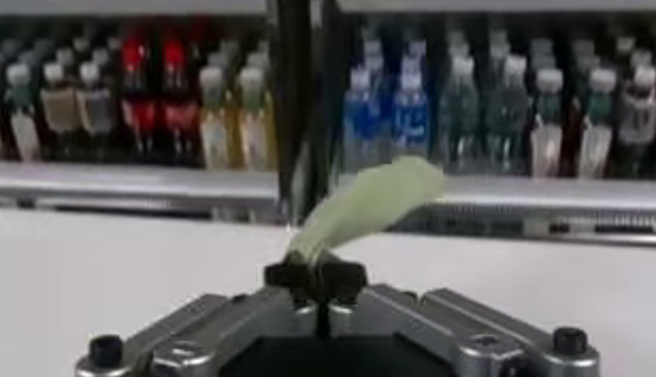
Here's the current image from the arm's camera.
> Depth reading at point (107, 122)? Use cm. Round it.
122 cm.
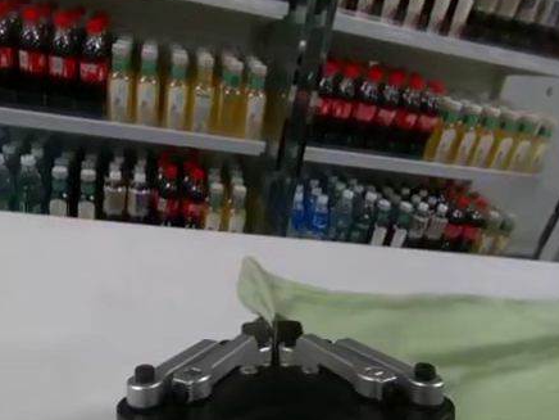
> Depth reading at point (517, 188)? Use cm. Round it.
159 cm.
